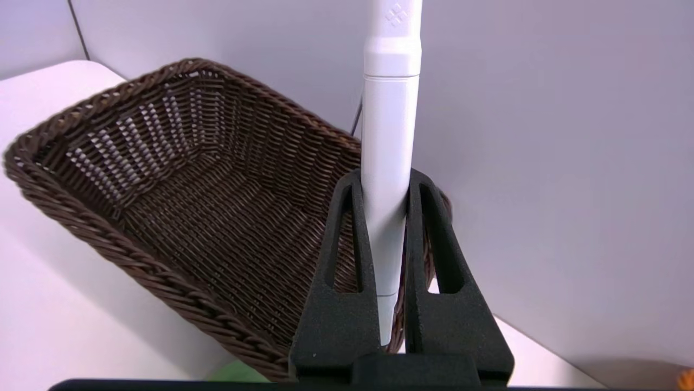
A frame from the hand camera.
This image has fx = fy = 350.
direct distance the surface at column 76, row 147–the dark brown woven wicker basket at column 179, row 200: 9.6 centimeters
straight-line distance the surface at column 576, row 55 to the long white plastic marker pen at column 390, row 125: 17.4 centimeters
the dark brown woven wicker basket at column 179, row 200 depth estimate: 34.4 centimeters
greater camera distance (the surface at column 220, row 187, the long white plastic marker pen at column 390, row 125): the surface at column 220, row 187
